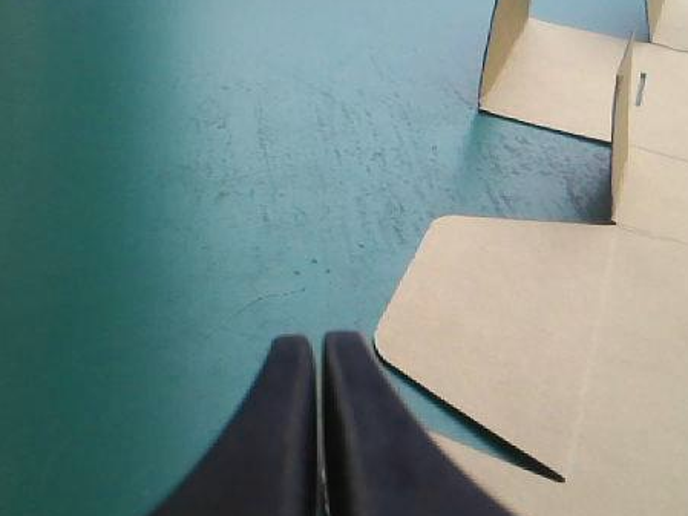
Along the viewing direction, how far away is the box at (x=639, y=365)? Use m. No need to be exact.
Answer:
0.38 m.
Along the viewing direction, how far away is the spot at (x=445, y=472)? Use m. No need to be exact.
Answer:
0.08 m.
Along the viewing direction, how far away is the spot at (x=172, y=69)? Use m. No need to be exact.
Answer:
0.56 m.
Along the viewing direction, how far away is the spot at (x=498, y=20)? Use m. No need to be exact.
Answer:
0.54 m.
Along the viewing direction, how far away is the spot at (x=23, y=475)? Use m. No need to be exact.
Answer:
0.31 m.
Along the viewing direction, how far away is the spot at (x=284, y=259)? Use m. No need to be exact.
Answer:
0.41 m.
